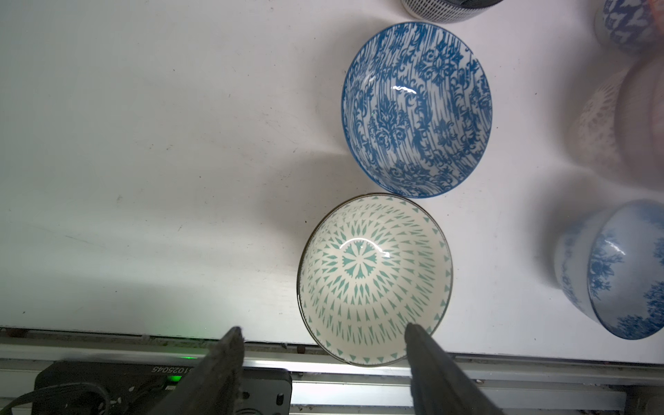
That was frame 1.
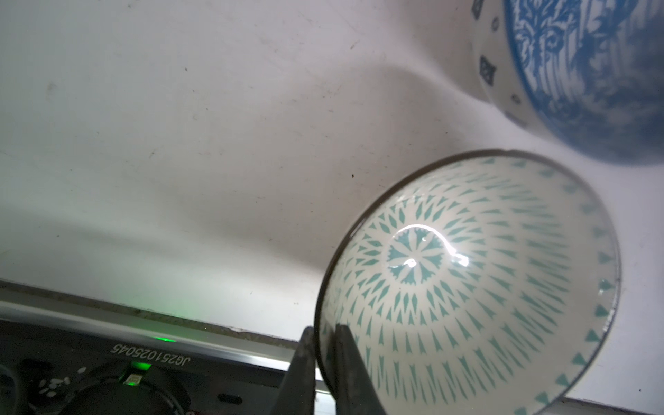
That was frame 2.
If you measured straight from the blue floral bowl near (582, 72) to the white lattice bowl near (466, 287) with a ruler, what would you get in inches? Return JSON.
{"answer_in": 4.6}
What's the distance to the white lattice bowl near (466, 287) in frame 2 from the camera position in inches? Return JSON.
{"answer_in": 5.2}
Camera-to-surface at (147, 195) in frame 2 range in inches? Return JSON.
{"answer_in": 5.0}
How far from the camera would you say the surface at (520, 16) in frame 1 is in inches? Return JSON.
{"answer_in": 9.4}
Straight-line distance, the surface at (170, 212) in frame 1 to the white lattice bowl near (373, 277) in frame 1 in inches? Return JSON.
{"answer_in": 7.4}
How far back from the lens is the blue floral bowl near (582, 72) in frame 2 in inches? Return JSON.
{"answer_in": 4.5}
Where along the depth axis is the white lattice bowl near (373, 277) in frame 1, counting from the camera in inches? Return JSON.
{"answer_in": 8.7}
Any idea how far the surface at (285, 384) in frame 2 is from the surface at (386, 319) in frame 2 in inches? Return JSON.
{"answer_in": 3.2}
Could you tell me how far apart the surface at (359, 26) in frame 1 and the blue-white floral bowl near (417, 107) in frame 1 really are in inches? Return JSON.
{"answer_in": 3.5}
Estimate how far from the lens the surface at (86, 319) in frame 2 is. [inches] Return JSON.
{"answer_in": 5.4}
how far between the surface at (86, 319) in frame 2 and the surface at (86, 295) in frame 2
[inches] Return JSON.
{"answer_in": 0.5}
